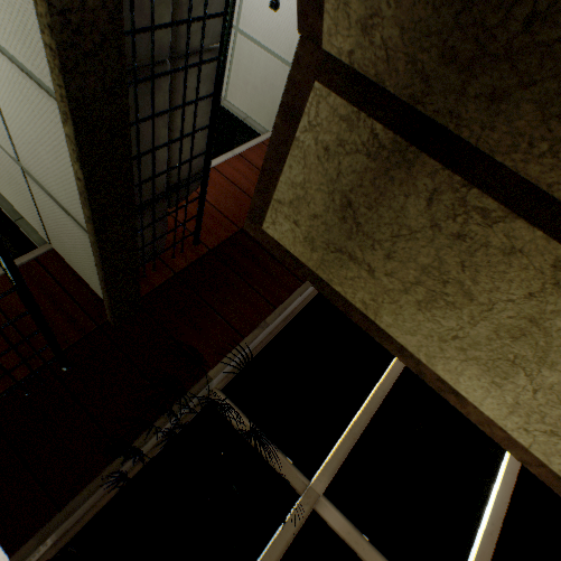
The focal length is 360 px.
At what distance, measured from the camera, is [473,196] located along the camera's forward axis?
2.53 m

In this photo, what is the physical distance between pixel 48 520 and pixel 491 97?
3714mm

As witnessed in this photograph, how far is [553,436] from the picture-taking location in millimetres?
3196

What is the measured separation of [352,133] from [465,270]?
1.35m

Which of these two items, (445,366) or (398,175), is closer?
(398,175)

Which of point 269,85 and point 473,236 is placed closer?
point 473,236

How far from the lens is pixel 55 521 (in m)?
2.28

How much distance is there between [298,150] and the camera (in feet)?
10.4

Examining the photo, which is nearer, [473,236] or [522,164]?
[522,164]

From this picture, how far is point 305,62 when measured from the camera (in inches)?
106

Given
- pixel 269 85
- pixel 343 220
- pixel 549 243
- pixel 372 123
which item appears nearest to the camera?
pixel 549 243

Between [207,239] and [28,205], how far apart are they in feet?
5.71

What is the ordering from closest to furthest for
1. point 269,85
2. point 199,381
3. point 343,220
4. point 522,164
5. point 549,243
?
point 522,164 → point 549,243 → point 199,381 → point 343,220 → point 269,85

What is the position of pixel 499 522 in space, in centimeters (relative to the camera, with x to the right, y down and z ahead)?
(193, 216, 334)

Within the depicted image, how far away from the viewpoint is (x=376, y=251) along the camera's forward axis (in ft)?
10.7

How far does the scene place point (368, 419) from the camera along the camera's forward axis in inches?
138

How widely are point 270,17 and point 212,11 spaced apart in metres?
2.81

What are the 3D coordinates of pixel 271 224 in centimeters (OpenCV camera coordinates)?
(-11, -61, 391)

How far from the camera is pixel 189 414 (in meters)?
3.08

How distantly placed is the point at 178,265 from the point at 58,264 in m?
1.14

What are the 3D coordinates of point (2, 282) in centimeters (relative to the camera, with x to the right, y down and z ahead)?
(-253, 2, 306)

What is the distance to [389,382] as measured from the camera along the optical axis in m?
3.80

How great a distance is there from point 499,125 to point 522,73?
1.11ft
